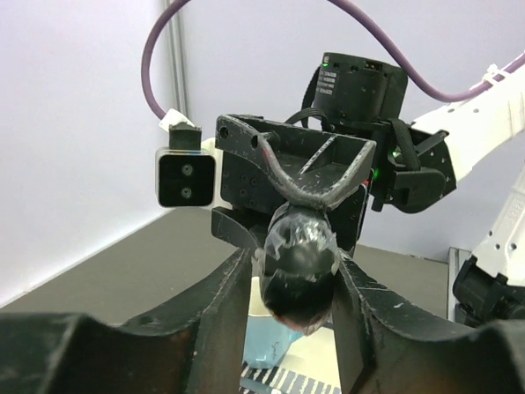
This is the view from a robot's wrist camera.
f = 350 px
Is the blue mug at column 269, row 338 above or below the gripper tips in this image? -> below
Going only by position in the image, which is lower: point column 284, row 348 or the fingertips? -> point column 284, row 348
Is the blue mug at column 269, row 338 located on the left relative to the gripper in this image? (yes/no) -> yes
